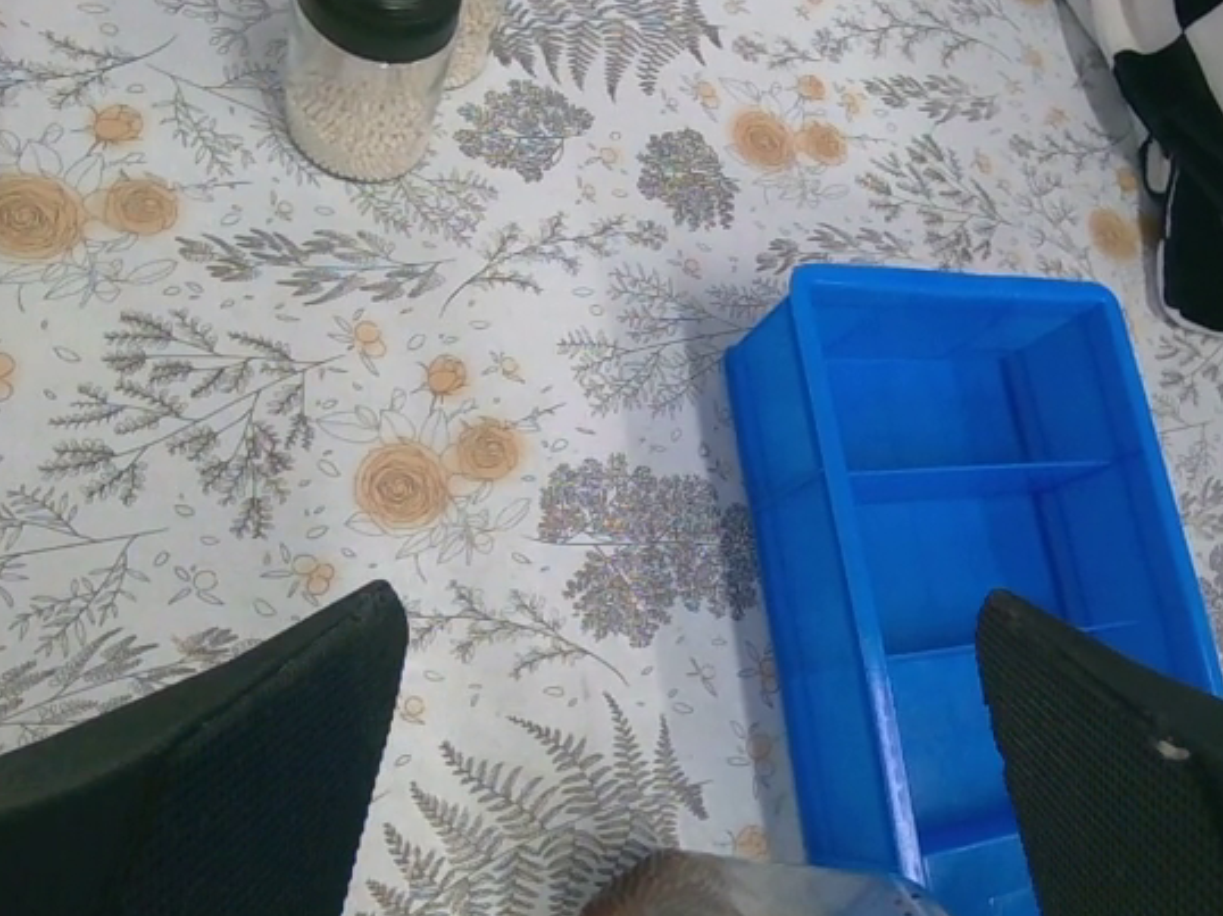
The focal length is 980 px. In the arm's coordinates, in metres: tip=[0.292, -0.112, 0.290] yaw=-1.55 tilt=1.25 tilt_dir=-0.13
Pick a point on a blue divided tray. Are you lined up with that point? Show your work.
Blue divided tray: pixel (960, 489)
Spot straight below the gripper: (422, 742)
Error right in the image ≈ 0.258 m
Error up in the image ≈ 0.134 m
Image right, in the arm's axes = (cos(yaw), sin(yaw)) = (cos(-1.55), sin(-1.55)) = (0.021, -1.000)
Image up, in the arm's axes = (-sin(yaw), cos(yaw)) = (1.000, 0.021)
Move = error right × image right + error up × image up = 0.258 × (0.021, -1.000) + 0.134 × (1.000, 0.021) = (0.139, -0.255) m
Goal = tip + move = (0.292, -0.112) + (0.139, -0.255) = (0.431, -0.367) m
Length of the move = √(0.139² + (-0.255)²) = 0.290 m
Lined up (within 0.02 m)? 0.290 ≥ 0.02, so no
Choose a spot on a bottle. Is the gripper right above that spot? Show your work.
Bottle: pixel (371, 94)
Spot straight below the gripper: (422, 742)
Error right in the image ≈ -0.054 m
Error up in the image ≈ 0.247 m
Image right, in the arm's axes = (cos(yaw), sin(yaw)) = (cos(-1.55), sin(-1.55)) = (0.021, -1.000)
Image up, in the arm's axes = (-sin(yaw), cos(yaw)) = (1.000, 0.021)
Move = error right × image right + error up × image up = -0.054 × (0.021, -1.000) + 0.247 × (1.000, 0.021) = (0.246, 0.059) m
Goal = tip + move = (0.292, -0.112) + (0.246, 0.059) = (0.538, -0.053) m
Length of the move = √(0.246² + 0.059²) = 0.253 m
Lined up (within 0.02 m)? 0.253 ≥ 0.02, so no
